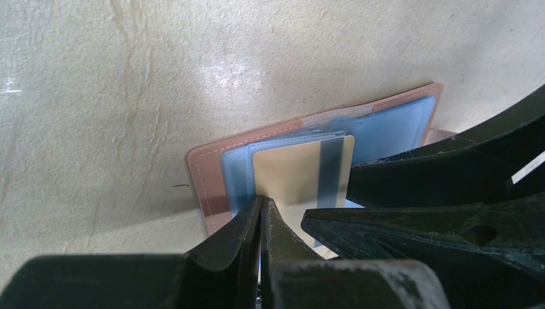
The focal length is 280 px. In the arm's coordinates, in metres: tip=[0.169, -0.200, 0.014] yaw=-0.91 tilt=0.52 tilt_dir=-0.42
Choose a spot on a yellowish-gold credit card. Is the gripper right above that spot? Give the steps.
Yellowish-gold credit card: at (295, 174)
Where the gripper would land: (254, 191)
Offset right in the image ≈ 0.020 m
Offset up in the image ≈ 0.012 m
Image right, in the arm's axes = (cos(yaw), sin(yaw)) = (cos(-0.91), sin(-0.91)) = (0.614, -0.790)
Image up, in the arm's axes = (-sin(yaw), cos(yaw)) = (0.790, 0.614)
Move = offset right * image right + offset up * image up = 0.020 * (0.614, -0.790) + 0.012 * (0.790, 0.614) = (0.022, -0.008) m
Goal = tip + move = (0.169, -0.200) + (0.022, -0.008) = (0.191, -0.208) m
Distance to move = sqrt(0.022^2 + (-0.008)^2) = 0.023 m
Lined up (within 0.02 m)? 0.023 >= 0.02, so no
